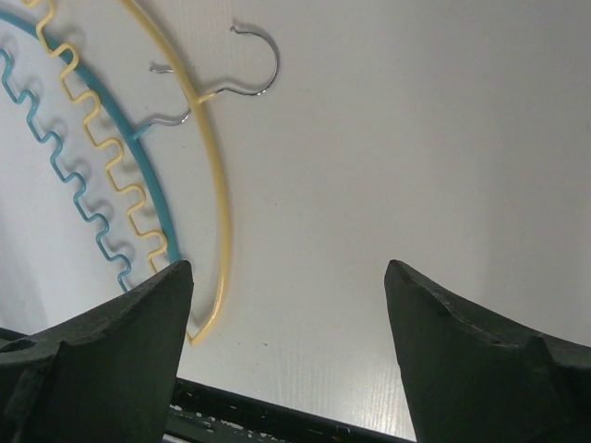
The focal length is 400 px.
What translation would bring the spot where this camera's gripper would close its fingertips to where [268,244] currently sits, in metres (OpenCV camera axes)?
(-0.022, 0.003, 0.204)

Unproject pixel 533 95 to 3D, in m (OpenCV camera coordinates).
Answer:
(0.151, -0.080, 0.252)

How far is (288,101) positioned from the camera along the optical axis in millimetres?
312

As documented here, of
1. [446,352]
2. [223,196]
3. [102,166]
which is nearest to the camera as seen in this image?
[446,352]

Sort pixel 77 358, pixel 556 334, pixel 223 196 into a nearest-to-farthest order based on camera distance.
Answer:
pixel 77 358 < pixel 556 334 < pixel 223 196

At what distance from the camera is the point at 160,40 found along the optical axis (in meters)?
0.33

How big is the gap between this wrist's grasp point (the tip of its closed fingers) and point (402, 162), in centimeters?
17.5

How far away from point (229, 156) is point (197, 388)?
27.0 cm

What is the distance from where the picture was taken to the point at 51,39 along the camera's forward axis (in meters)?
0.38

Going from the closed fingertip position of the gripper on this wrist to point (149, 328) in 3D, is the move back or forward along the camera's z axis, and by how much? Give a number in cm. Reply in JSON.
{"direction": "back", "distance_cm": 4.8}

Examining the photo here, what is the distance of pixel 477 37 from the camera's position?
25.5 cm

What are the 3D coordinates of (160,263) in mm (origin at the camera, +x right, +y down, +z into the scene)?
(-139, 43, 407)

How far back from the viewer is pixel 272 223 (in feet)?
1.14

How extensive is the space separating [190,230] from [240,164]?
0.09 m

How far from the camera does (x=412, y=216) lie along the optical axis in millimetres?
301

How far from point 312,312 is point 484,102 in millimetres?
216

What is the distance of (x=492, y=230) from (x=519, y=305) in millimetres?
61

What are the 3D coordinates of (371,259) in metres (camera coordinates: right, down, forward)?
(0.061, 0.031, 0.323)

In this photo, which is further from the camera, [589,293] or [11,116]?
[11,116]

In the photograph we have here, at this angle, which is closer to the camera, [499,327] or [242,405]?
[499,327]

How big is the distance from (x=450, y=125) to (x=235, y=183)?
0.589 ft

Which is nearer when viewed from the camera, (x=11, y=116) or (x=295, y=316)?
(x=295, y=316)

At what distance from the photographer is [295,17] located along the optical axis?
29.2 centimetres

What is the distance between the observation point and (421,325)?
0.353ft

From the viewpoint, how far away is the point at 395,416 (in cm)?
35.7

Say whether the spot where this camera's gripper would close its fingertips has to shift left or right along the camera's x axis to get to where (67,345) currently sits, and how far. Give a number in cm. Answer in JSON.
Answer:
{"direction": "left", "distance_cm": 3.9}

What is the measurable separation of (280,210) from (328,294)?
84 mm
